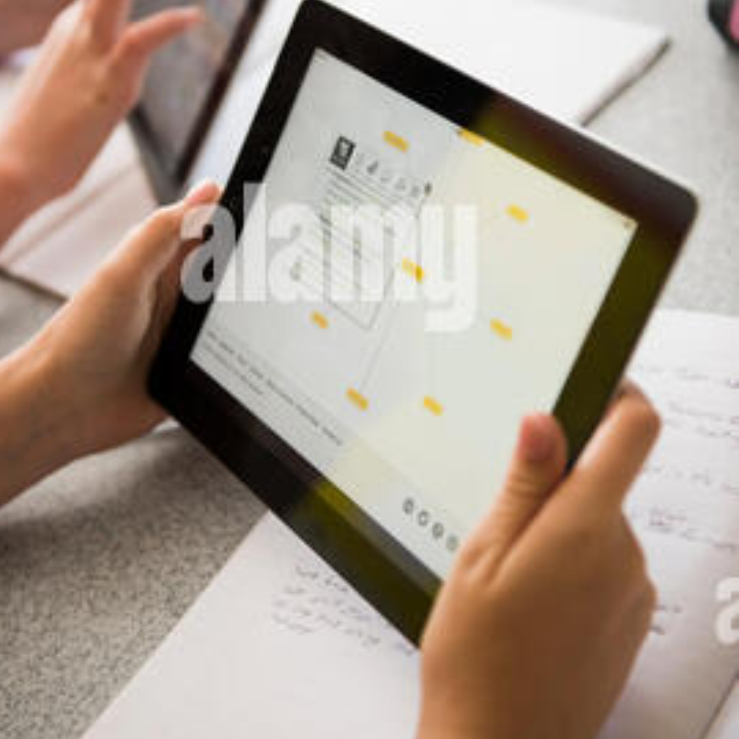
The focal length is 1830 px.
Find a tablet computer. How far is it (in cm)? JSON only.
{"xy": [409, 296], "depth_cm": 69.4}
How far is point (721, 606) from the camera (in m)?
0.68
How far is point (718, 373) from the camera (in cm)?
75.6
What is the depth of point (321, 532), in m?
0.71
